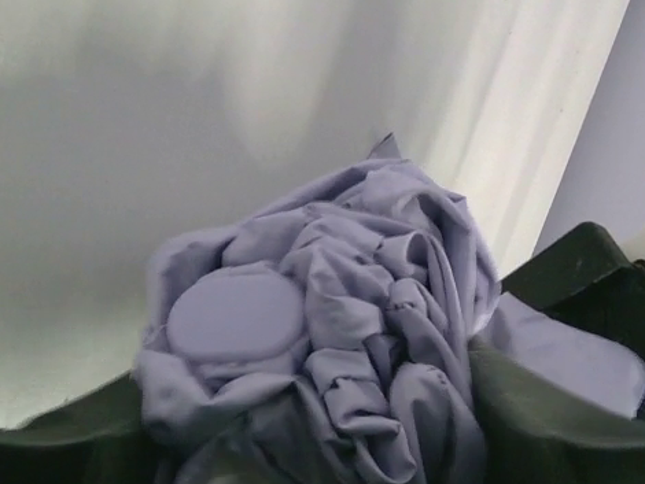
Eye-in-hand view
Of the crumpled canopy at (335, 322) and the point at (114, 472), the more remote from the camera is the crumpled canopy at (335, 322).
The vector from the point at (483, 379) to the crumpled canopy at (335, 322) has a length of 2.9 centimeters.
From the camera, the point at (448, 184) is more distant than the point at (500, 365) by 20.3 centimeters.
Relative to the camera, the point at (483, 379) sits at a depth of 9.3 centimeters.
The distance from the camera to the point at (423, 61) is 21.8 centimeters.
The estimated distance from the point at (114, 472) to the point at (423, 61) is 19.6 centimeters.
